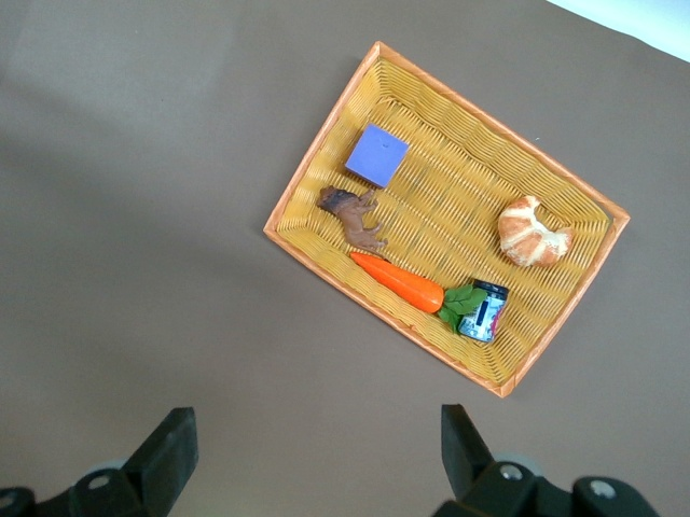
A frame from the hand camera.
**Shift needed to aim at the cube at column 374, row 161, excluding any forward motion? Roughly is fine. Reply in plain English.**
Lining the jaws up with the cube at column 374, row 161 requires a translation of 5 centimetres right and 14 centimetres up.

**With 20 centimetres more along my pointing direction, would I still be short of the cube at column 374, row 161? (Y/N)**
Y

**Operator question: is the carrot at column 421, row 291 to the gripper's left in this view? (Y/N)**
N

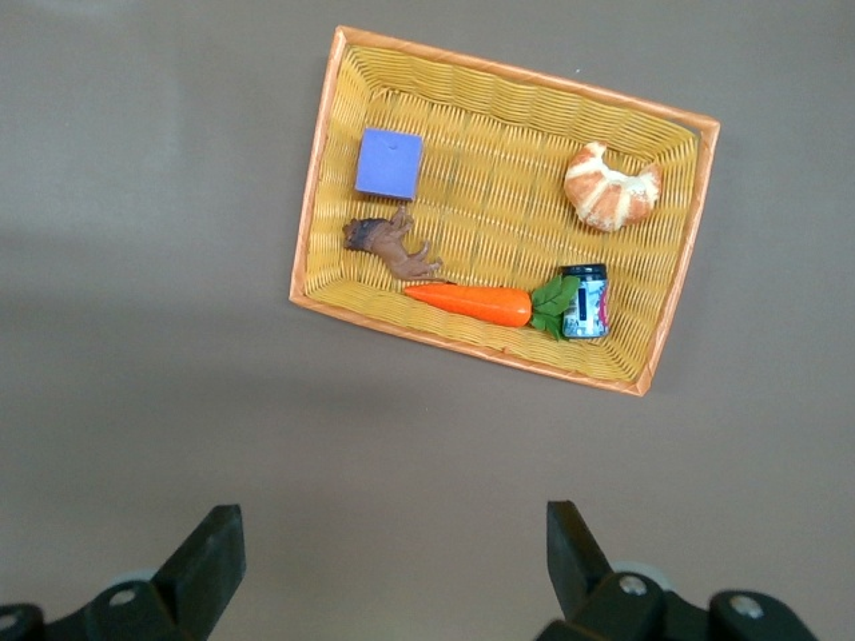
**Shift needed to aim at the cube at column 390, row 154, excluding any forward motion? Roughly is fine. Reply in plain English.**
Lining the jaws up with the cube at column 390, row 154 requires a translation of 3 centimetres left and 19 centimetres up.

**With 20 centimetres more along my pointing direction, would I still be short of the cube at column 390, row 154? (Y/N)**
Y

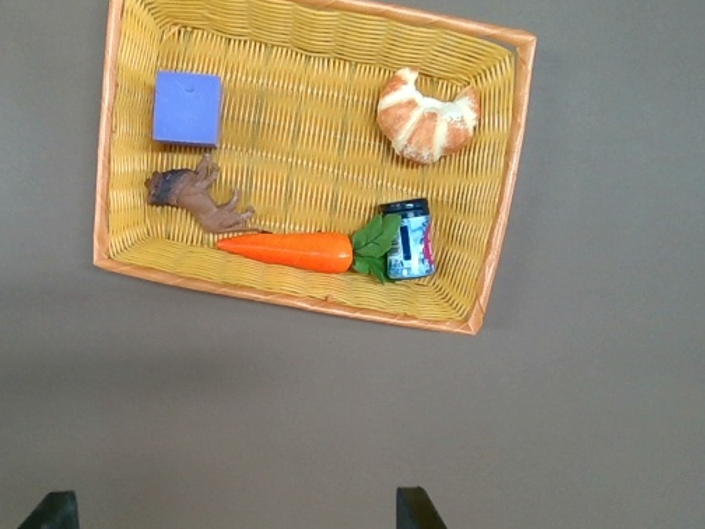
**Shift needed to aim at the cube at column 189, row 98, excluding any forward motion? Roughly is fine. Reply in plain English.**
Lining the jaws up with the cube at column 189, row 98 requires a translation of 6 centimetres left and 21 centimetres up.

**With 20 centimetres more along my pointing direction, would I still be short of the cube at column 189, row 98? (Y/N)**
Y

